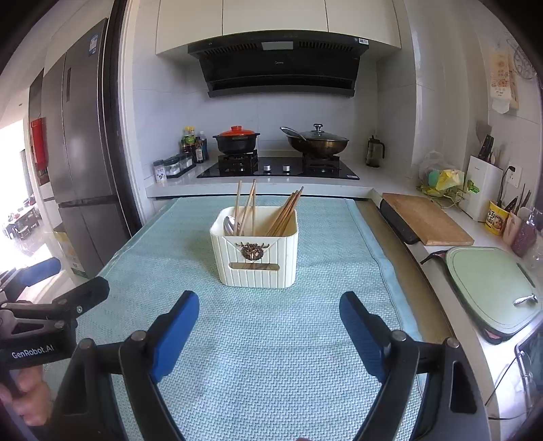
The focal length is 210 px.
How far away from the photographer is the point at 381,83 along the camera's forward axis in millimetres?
881

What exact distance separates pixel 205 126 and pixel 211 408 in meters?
1.452

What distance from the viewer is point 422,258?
406mm

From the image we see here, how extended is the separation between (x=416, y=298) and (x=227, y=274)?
41.6 centimetres

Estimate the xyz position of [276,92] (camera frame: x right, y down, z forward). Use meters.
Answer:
(0.053, -0.892, 1.085)

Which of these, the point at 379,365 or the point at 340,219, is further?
the point at 340,219

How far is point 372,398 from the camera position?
20.6cm

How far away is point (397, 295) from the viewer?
374 millimetres

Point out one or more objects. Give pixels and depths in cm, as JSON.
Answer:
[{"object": "metal spoon", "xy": [230, 225], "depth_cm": 45.5}, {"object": "cream ribbed holder", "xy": [256, 253], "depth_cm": 37.2}]

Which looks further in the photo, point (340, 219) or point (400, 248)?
point (340, 219)

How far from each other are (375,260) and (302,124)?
103.9 cm

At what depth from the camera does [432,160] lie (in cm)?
68.3

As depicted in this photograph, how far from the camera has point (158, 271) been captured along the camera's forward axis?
1.527ft

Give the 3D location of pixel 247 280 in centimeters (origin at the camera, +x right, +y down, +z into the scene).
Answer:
(-4.3, 9.3, 41.3)

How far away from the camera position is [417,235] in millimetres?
442

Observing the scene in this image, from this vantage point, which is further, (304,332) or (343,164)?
(343,164)

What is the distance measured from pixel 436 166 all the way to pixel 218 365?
1.036 metres

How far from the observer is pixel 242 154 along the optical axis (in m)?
1.035
